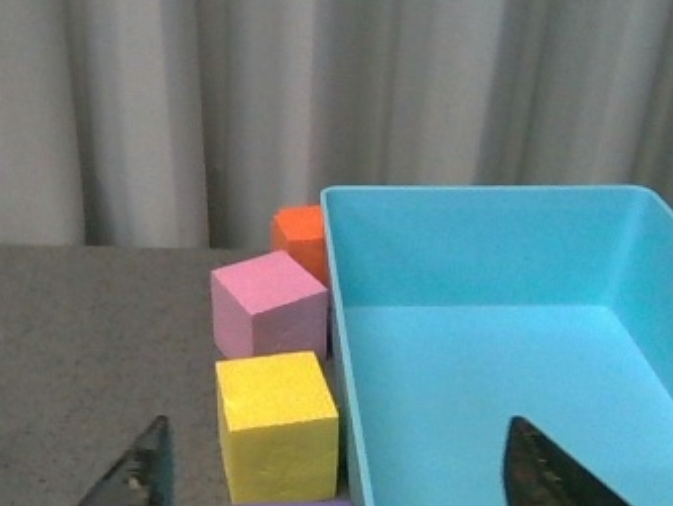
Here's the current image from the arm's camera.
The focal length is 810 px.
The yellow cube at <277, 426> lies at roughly 42.1cm from the camera.
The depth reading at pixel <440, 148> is 70.5cm.
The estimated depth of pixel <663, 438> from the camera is 52.2cm.
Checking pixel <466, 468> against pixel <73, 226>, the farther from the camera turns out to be pixel <73, 226>.
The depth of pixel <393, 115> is 72.0cm.
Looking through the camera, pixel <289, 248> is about 60.2cm away.
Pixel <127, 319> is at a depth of 60.3cm.
